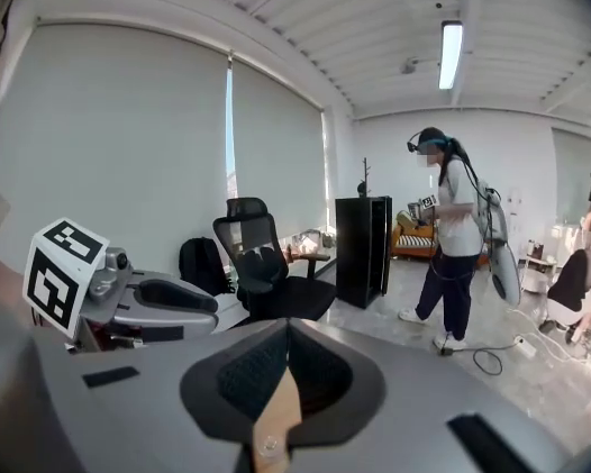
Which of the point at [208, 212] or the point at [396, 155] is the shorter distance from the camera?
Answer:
The point at [208, 212]
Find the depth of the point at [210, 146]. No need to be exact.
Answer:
About 1.3m
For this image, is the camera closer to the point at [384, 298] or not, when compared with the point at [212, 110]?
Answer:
No
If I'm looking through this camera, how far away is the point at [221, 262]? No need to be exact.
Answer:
About 1.3m
